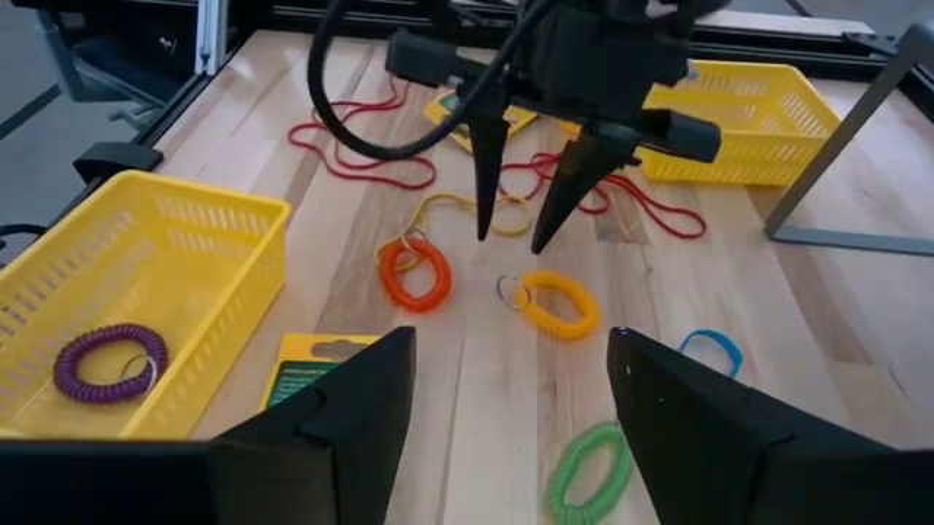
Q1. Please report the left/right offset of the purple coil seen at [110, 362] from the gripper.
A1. 8.2 in to the left

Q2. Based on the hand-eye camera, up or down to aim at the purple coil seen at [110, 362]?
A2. down

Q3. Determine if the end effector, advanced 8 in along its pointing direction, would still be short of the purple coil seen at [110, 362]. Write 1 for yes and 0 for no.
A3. 0

